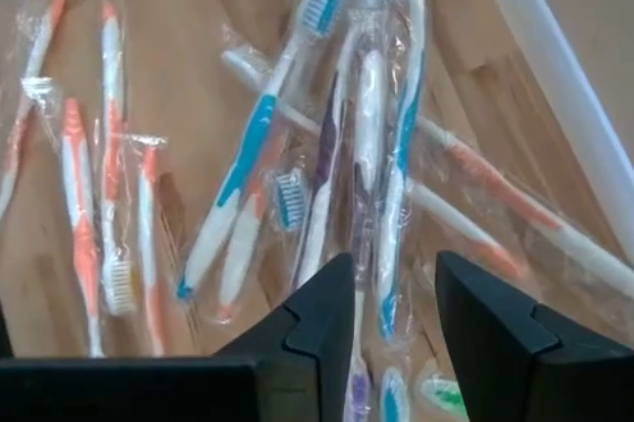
Could you tell me the side and height adjustment to line the gripper up with the blue-and-white toothbrush @ (321, 3)?
left by 2.9 centimetres, then up by 7.1 centimetres

if the hand moves 4.5 centimetres straight ahead, does it still fall short of the blue-and-white toothbrush @ (321, 3)
(yes/no)
yes

